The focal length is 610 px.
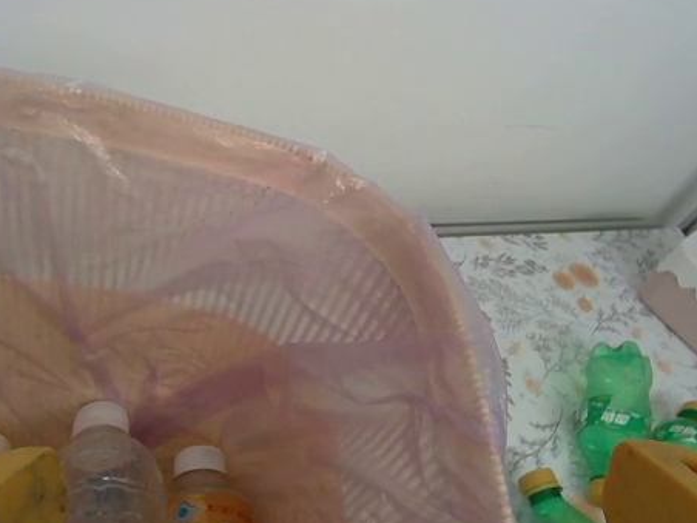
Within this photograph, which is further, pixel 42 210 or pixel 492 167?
pixel 492 167

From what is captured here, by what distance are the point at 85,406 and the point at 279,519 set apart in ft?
0.421

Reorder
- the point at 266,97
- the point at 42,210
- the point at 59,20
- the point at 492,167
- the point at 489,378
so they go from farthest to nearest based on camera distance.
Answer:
the point at 492,167, the point at 266,97, the point at 59,20, the point at 42,210, the point at 489,378

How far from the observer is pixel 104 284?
0.274 m

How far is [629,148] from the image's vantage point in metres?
0.831

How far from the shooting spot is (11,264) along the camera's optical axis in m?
0.258

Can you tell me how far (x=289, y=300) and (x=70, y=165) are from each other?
103 millimetres

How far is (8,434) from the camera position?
0.344m

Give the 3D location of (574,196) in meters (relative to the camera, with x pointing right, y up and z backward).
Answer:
(0.321, 0.092, -0.874)

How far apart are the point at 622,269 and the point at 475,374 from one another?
0.698 meters

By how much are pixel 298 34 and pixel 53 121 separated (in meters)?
0.330

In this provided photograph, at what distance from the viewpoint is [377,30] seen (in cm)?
53.3

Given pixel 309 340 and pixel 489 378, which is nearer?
pixel 489 378

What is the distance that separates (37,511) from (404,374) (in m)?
0.143

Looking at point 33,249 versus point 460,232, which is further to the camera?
point 460,232

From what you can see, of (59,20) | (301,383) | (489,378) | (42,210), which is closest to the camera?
(489,378)

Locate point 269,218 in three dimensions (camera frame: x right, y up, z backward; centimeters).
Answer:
(-3.2, 1.7, -24.2)

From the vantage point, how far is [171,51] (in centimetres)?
47.9

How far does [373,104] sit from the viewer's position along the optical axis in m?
0.600

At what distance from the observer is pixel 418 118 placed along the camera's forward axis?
2.088ft

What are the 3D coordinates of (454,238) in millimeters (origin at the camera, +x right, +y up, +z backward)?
(125, 28, -731)

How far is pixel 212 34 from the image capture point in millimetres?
481

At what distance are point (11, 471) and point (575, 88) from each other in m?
0.719
